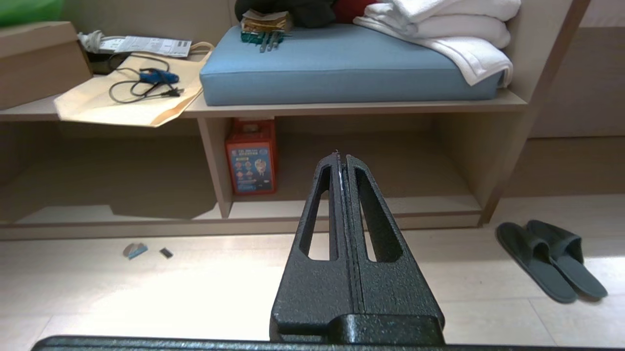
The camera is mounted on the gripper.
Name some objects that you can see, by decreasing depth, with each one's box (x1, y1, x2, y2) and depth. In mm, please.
1. white paper sheet: [100, 36, 191, 58]; 1041 mm
2. red box: [226, 120, 277, 195]; 939 mm
3. dark gray slipper: [527, 220, 607, 299]; 892 mm
4. dark gray slipper: [497, 223, 578, 303]; 874 mm
5. white folded towel: [364, 3, 510, 48]; 809 mm
6. cardboard box: [0, 22, 92, 109]; 765 mm
7. beige envelope: [54, 43, 214, 127]; 744 mm
8. blue cushion: [201, 24, 501, 105]; 737 mm
9. white folded towel: [354, 17, 513, 87]; 729 mm

